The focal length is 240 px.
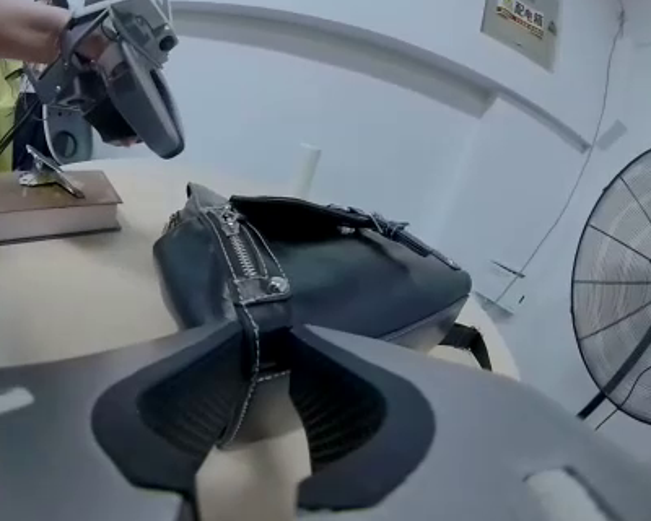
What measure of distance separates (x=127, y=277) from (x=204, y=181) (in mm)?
404

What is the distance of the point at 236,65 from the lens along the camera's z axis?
922 millimetres

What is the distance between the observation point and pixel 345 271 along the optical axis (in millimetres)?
160

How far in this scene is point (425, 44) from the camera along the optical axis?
0.789m

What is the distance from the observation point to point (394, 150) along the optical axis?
1135mm

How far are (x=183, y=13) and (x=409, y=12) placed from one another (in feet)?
3.823

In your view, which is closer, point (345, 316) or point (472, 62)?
point (345, 316)

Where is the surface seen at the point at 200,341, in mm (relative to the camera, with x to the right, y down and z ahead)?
(-46, 33, 88)

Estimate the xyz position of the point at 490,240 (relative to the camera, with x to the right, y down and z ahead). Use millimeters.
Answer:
(865, -74, 1230)

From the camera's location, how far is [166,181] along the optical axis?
464 millimetres

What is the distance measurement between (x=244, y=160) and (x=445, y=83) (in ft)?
3.548

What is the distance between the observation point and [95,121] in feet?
0.475

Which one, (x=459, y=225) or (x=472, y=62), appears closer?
(x=472, y=62)

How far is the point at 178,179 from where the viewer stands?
19.45 inches

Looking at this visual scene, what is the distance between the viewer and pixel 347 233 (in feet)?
0.681

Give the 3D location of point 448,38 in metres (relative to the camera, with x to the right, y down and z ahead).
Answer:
(0.587, -0.890, 0.771)

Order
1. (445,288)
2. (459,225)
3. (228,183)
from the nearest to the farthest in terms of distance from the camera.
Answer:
(445,288)
(228,183)
(459,225)

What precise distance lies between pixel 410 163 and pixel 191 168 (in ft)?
3.326

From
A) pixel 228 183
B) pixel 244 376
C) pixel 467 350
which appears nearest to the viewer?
pixel 244 376

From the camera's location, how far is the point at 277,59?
919 mm

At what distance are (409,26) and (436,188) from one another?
0.766m

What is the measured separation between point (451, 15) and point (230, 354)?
4.494ft
